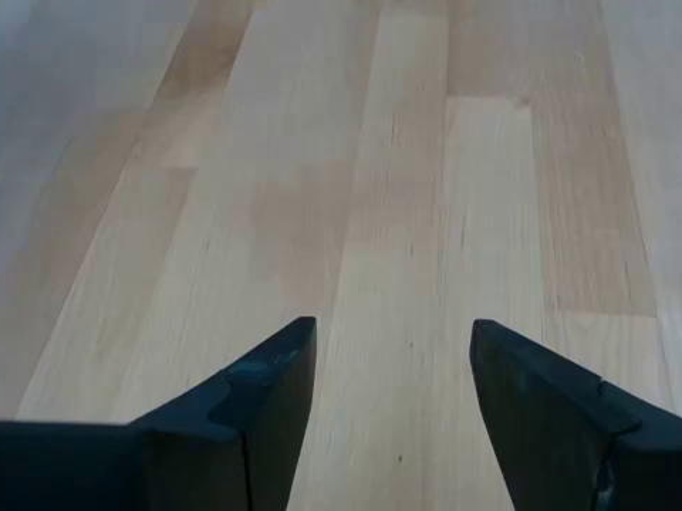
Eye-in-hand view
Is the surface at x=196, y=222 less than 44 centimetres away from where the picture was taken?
Yes

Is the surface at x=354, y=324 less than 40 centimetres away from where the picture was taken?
Yes

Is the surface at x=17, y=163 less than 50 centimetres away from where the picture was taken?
Yes

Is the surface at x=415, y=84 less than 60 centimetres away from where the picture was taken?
Yes

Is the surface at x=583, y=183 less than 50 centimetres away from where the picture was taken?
Yes

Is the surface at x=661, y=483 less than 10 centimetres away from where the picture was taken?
Yes

